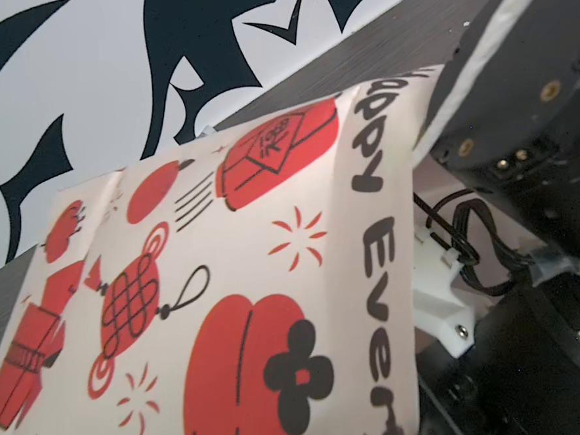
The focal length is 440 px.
Operator: Estimate the distance from the camera to the point at [42, 142].
Robot: 53.3 cm.
Operator: How far does the camera sit from the point at [33, 302]?
Robot: 26.7 cm.
Operator: quick q: the point at [315, 332] under 7 cm from the cam? Answer yes or no.
Robot: No.
Operator: I want the depth gap: how far behind the point at [186, 229] is the point at [90, 260]?
Robot: 5.5 cm.
